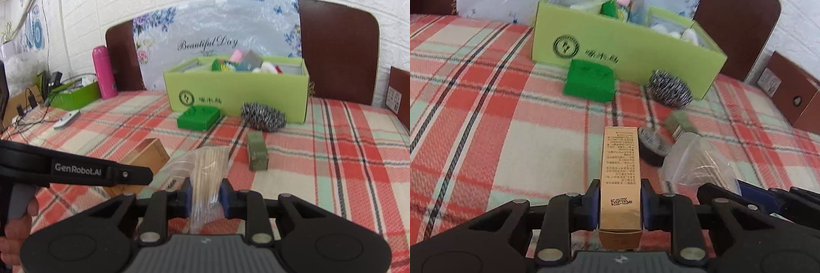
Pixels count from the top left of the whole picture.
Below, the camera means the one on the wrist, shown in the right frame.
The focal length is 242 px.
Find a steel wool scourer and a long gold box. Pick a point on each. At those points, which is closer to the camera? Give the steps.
Steel wool scourer: pixel (669, 91), depth ≈ 31.5 cm
Long gold box: pixel (620, 166), depth ≈ 14.0 cm
Comparison: 14.0 < 31.5
Closer: long gold box
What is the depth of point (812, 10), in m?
0.444
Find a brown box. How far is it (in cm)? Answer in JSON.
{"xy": [803, 97], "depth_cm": 42.2}
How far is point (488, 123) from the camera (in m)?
0.215
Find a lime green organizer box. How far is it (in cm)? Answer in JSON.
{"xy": [624, 49], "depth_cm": 31.2}
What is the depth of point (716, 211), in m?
0.087
